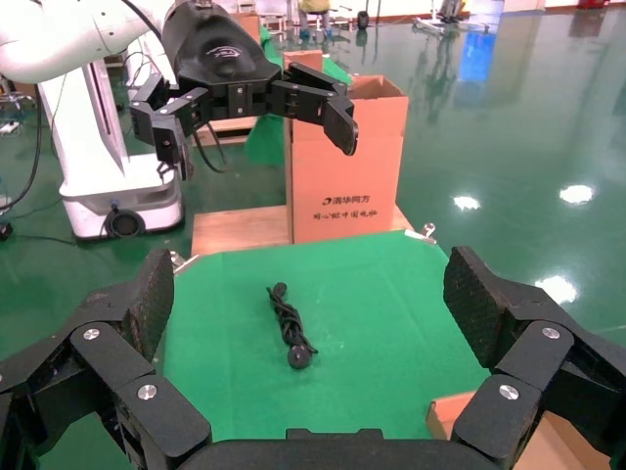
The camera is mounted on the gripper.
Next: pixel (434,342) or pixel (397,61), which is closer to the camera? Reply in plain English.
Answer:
Pretty sure it's pixel (434,342).
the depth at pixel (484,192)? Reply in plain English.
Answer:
About 8 ft.
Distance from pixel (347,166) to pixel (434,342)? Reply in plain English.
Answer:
Looks like 3 ft.
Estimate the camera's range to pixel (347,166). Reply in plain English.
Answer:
5 ft from the camera.
